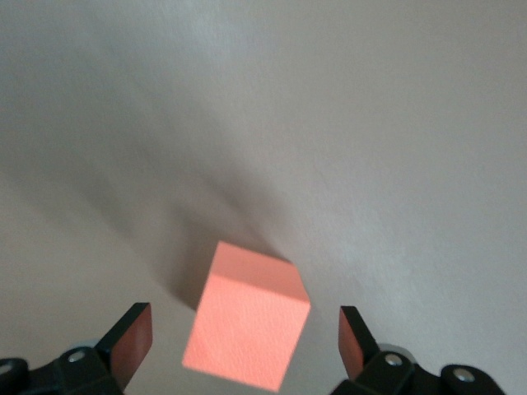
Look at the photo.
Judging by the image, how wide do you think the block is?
5.9 centimetres
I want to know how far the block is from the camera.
17.5 centimetres
